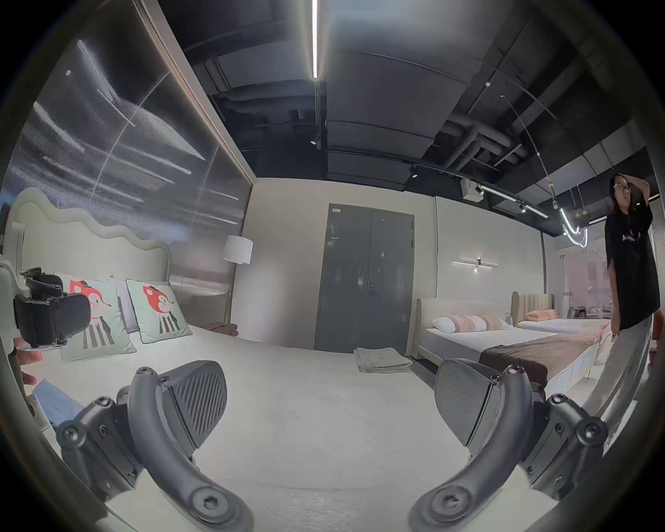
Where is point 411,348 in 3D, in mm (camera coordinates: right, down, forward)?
(1256, 1285, 2788)

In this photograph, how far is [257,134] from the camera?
3128mm

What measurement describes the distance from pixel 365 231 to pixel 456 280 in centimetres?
178.1

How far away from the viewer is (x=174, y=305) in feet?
3.356

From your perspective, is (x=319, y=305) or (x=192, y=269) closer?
(x=192, y=269)

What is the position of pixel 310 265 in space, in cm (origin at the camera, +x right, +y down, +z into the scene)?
(-33.2, -2.9, 294.4)

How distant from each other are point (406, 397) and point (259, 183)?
3556 mm

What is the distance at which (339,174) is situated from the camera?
2964mm

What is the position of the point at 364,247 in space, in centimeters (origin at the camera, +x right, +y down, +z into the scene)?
(49.9, -29.7, 300.6)

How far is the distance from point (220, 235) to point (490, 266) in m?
4.605

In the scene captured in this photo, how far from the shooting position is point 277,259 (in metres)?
2.937

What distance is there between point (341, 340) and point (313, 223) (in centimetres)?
184.7

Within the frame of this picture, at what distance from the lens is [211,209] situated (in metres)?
2.064

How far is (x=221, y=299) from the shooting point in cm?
244.1

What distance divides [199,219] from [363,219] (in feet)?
7.707

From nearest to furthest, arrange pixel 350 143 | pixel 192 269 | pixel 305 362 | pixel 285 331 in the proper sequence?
pixel 305 362
pixel 192 269
pixel 350 143
pixel 285 331

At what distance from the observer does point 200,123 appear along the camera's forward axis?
142.1 cm

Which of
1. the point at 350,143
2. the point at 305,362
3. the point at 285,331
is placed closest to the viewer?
the point at 305,362

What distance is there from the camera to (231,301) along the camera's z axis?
9.184ft

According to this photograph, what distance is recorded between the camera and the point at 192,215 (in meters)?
1.710

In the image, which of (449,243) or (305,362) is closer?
(305,362)

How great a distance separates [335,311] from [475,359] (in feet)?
6.487

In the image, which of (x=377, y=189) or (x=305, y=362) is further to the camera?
(x=377, y=189)
